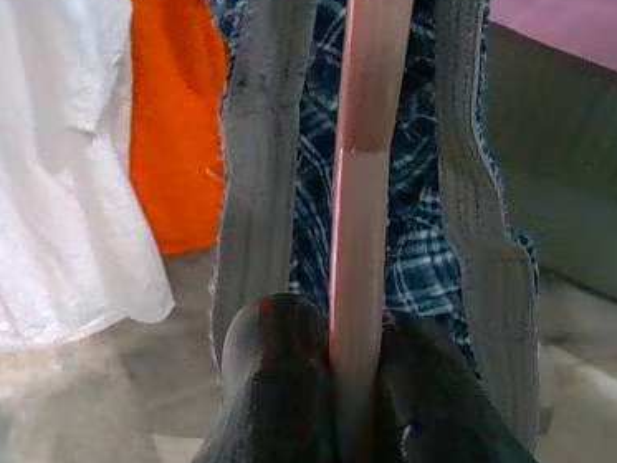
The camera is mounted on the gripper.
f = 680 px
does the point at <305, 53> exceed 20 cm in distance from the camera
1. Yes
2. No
2.
